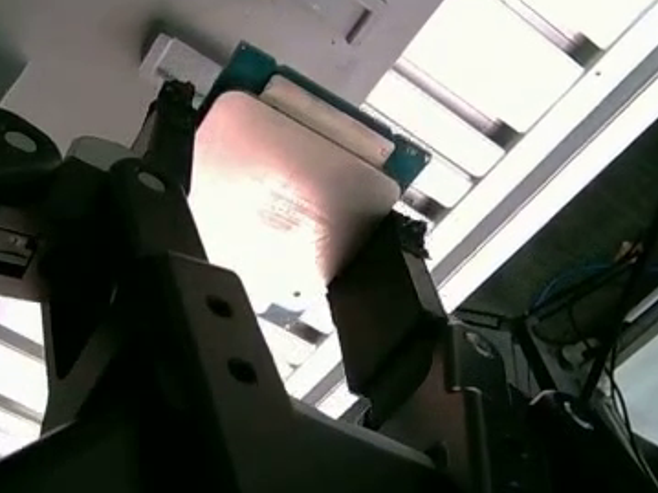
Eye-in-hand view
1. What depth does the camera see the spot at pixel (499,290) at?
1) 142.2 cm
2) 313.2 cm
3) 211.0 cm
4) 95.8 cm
1
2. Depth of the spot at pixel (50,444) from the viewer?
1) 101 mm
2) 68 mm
2
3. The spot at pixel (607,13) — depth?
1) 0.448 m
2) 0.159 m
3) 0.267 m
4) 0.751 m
3
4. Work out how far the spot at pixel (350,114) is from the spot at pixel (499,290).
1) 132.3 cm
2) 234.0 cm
1
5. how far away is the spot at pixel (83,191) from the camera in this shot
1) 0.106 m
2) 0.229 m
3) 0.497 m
1
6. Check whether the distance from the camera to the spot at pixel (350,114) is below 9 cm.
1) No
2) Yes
1
